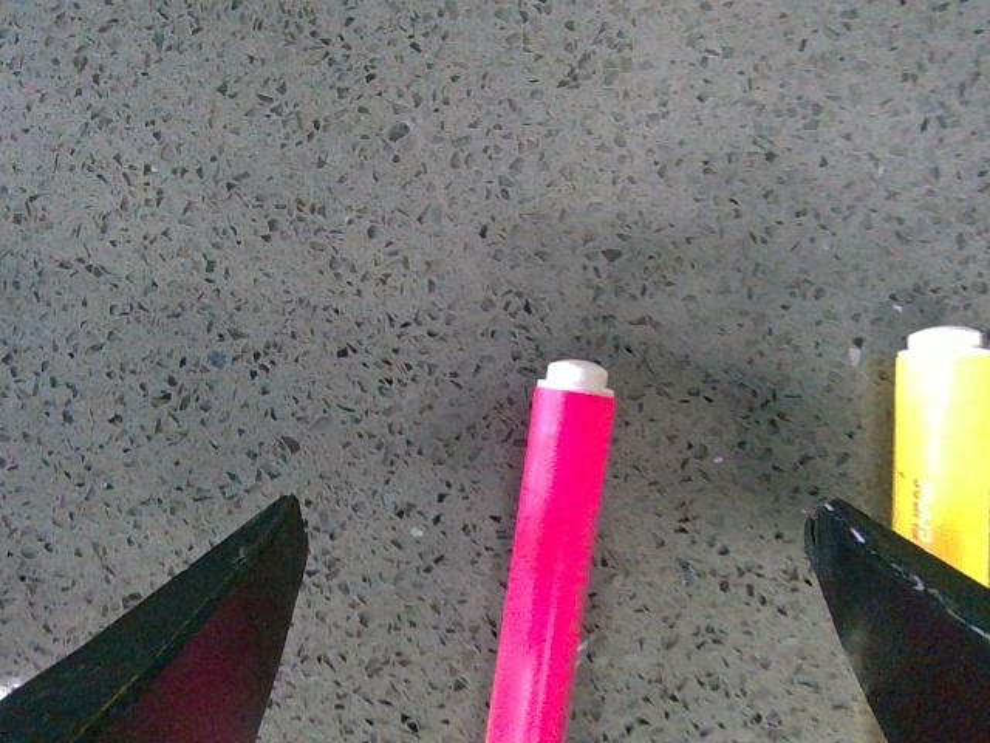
<question>What advance is still needed to bring the fingertips level with the yellow marker near (x=944, y=367)?
(A) 0.8 inches (B) 0.1 inches (C) 0.2 inches (D) 0.4 inches</question>
<answer>(A)</answer>
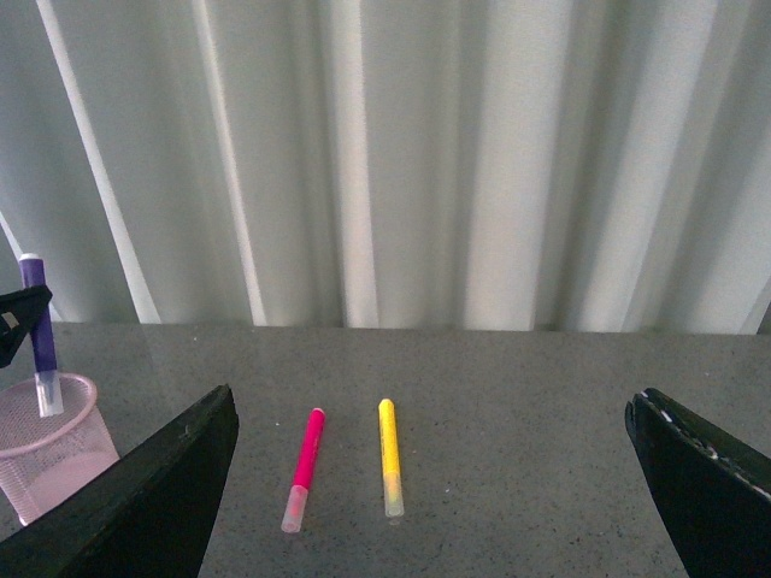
<question>What advance is still needed to bring the fingertips level with the cup near (x=54, y=454)?
(A) 6.3 inches (B) 3.9 inches</question>
<answer>(A)</answer>
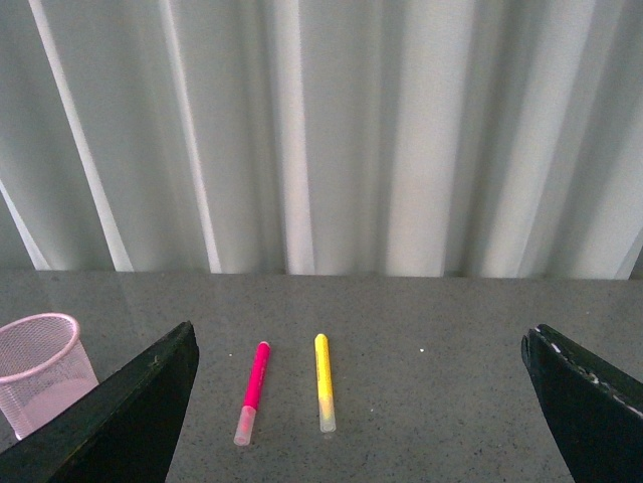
<question>What advance is still needed to bring the fingertips level with the yellow marker near (x=325, y=382)?
(A) 5.6 inches (B) 15.0 inches (C) 9.2 inches</question>
<answer>(C)</answer>
